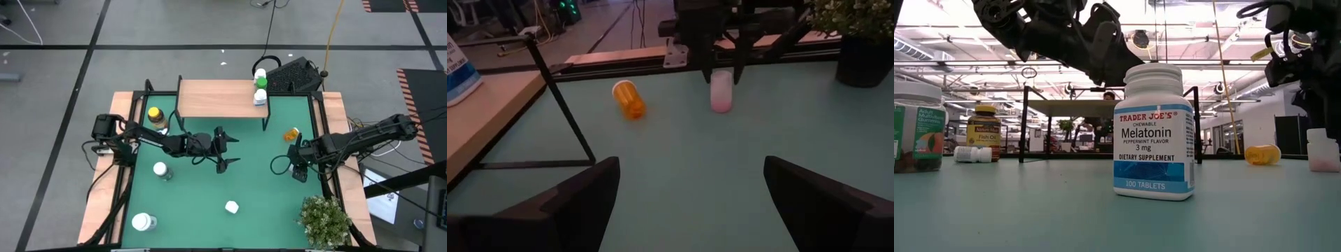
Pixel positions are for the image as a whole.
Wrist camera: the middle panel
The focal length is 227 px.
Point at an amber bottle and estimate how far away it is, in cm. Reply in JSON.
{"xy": [629, 100], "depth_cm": 37.2}
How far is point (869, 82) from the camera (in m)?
0.357
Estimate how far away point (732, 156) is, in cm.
29.5
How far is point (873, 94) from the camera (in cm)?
35.1
